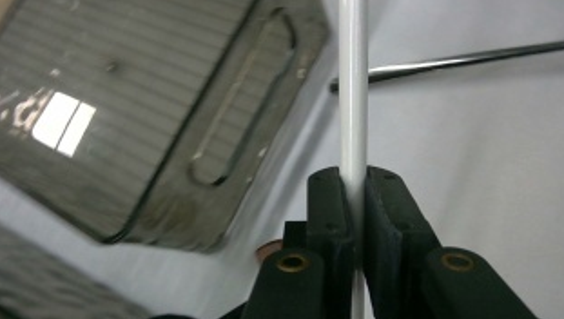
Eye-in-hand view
Of the two, the point at (20,238) and the point at (158,222), the farther is the point at (20,238).
Relative to the camera, the point at (46,96) sits at a depth of 28.4 centimetres.
The 3D distance between the point at (410,53) and the point at (450,22) comes to 2.8 centimetres.
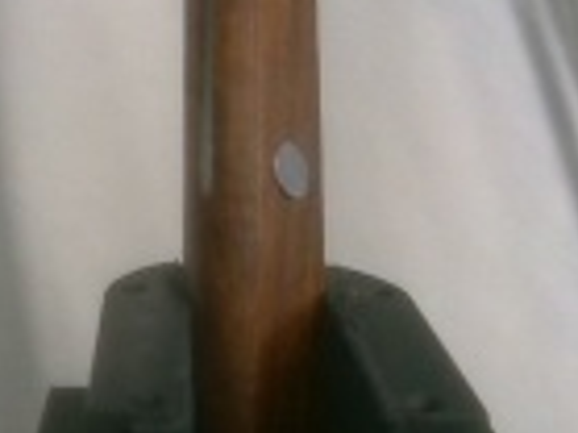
Of the two, the point at (209,6) and the point at (97,102), the farther is the point at (97,102).
Relative to the camera, the point at (164,235) sits at a depth of 15.2 centimetres.
The 3D distance between the point at (151,414) and the point at (143,60) comes to 10.2 centimetres.
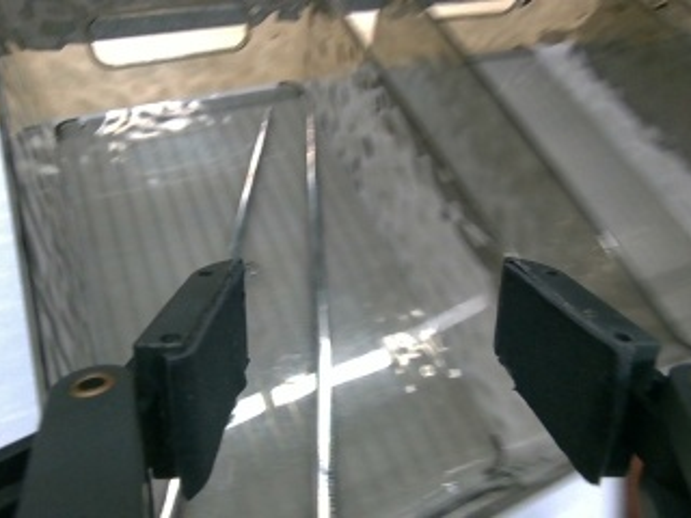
Of the two, the point at (493,480) and the point at (199,227), the farther is the point at (199,227).
Relative to the camera, the point at (111,111) sits at a depth of 27.2 centimetres.
The 3D distance between the point at (199,227) and the point at (59,67) comes to 11.0 centimetres.
